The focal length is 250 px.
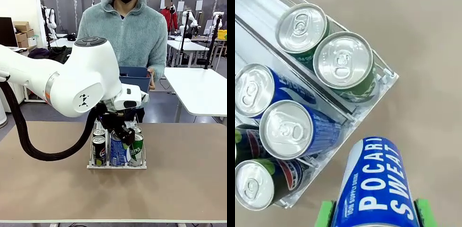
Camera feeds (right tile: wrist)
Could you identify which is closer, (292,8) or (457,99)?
(292,8)

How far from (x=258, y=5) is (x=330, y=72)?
10.85 inches

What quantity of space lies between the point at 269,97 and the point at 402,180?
5.59 inches

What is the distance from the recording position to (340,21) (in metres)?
0.36

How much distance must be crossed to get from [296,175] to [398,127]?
15.1 centimetres

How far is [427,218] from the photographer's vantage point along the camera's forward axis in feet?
0.38

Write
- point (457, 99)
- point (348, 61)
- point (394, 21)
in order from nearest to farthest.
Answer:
1. point (348, 61)
2. point (457, 99)
3. point (394, 21)

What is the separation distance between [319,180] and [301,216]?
67 millimetres

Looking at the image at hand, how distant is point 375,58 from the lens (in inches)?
13.78

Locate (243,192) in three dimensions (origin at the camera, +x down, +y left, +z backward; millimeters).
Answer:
(80, 112, -238)

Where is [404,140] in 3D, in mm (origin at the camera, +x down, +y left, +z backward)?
(36, -76, -336)

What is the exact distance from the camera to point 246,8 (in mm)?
395

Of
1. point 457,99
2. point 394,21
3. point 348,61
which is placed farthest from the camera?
point 394,21

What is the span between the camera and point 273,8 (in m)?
0.39

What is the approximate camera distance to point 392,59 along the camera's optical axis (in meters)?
0.35

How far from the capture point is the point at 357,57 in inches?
8.40

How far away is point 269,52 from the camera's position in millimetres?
377

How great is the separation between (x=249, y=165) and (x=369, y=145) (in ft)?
0.42

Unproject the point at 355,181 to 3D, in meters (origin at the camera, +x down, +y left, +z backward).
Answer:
(0.039, -0.004, -0.140)

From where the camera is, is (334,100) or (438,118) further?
(334,100)

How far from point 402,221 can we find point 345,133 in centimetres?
24.2

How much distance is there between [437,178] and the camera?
0.32 meters

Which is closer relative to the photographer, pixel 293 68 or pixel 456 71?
pixel 456 71
